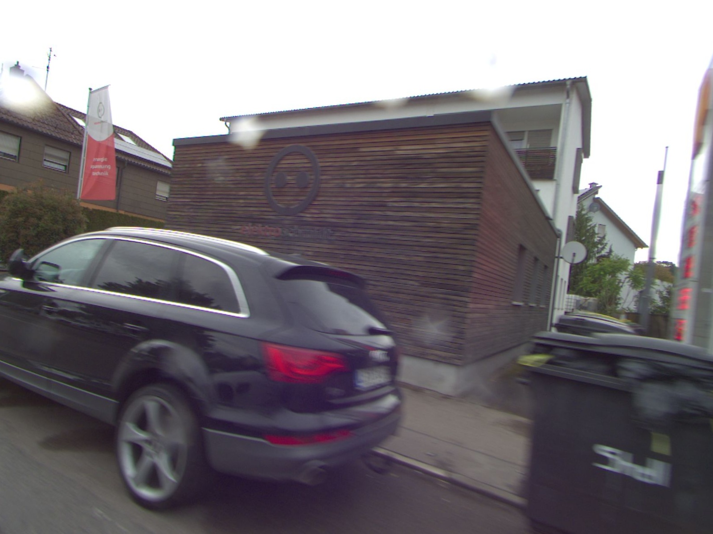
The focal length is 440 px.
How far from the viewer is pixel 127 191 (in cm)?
2482

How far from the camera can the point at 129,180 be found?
24869mm

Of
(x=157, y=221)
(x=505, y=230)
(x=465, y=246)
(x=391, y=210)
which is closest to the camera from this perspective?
(x=465, y=246)

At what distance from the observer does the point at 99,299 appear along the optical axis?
10.5 feet

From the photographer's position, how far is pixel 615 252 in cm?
4210

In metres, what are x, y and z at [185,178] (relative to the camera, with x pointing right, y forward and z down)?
(-3.67, 9.26, -1.83)

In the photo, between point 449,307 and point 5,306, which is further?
point 449,307

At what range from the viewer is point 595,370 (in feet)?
8.66

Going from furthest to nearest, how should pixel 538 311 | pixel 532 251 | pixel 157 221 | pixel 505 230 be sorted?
pixel 157 221 → pixel 538 311 → pixel 532 251 → pixel 505 230

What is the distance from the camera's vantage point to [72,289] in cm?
335

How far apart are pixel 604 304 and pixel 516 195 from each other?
23.0 metres

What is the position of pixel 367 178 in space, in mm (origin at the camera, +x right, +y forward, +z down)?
(175, 7132, -1376)

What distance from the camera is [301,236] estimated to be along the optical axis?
25.0 ft

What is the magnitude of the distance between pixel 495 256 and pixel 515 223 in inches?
65.1

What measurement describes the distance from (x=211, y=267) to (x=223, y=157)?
6.32 meters

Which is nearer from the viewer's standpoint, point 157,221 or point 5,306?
point 5,306

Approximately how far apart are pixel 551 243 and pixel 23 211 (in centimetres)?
1721

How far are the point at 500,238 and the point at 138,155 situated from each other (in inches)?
980

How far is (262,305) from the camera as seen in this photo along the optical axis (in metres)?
2.60

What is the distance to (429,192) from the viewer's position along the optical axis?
6602 mm

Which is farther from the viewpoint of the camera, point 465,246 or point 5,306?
point 465,246

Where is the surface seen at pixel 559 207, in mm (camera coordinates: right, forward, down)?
(7177, 16095, -2035)

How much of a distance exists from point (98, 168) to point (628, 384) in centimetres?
1805
